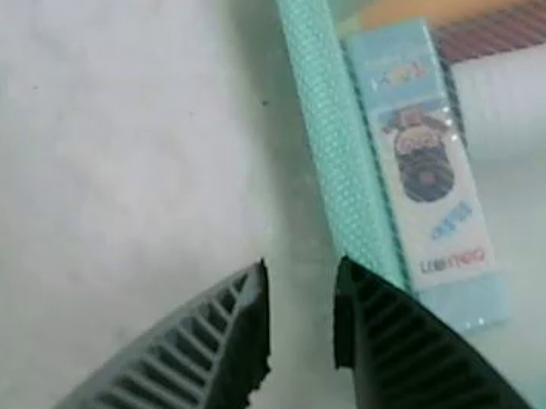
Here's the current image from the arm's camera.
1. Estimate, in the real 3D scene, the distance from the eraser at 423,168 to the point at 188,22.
63 mm
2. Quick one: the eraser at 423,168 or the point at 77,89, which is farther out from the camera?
the point at 77,89
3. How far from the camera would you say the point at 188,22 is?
157 mm
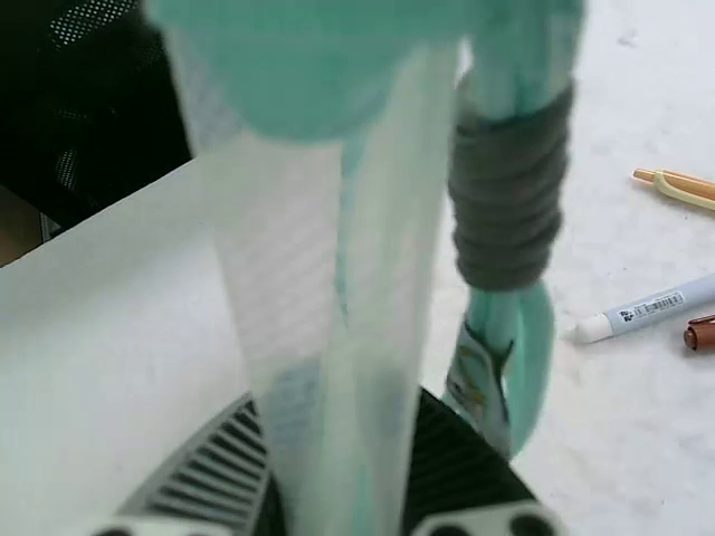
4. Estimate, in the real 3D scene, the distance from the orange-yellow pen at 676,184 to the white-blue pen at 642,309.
86 mm
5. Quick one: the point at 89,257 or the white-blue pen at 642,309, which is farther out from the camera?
the point at 89,257
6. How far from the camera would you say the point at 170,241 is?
402 mm
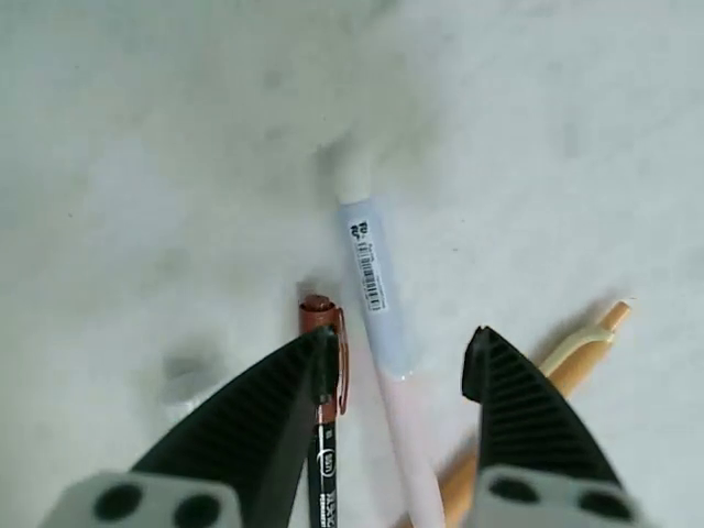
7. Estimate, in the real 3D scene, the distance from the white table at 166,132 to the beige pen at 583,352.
186 mm
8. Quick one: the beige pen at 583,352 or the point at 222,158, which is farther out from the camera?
the beige pen at 583,352
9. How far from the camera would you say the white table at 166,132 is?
162 mm
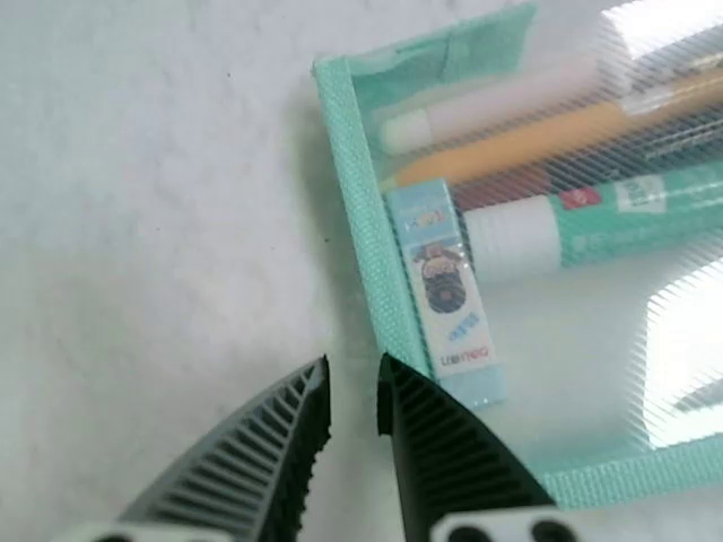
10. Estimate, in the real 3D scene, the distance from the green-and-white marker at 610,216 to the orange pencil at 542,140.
29 mm
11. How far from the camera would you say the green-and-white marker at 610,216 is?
135 mm
